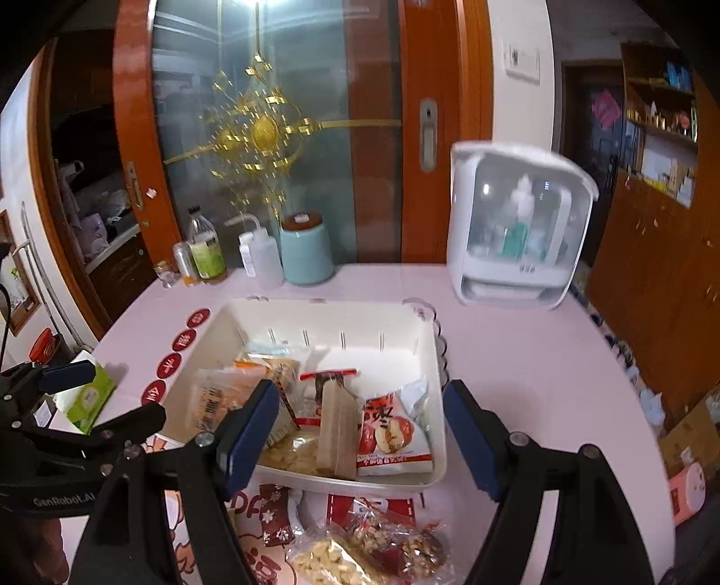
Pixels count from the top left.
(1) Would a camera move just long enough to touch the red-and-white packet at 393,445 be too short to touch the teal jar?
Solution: yes
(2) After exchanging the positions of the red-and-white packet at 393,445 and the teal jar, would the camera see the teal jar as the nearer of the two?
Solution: yes
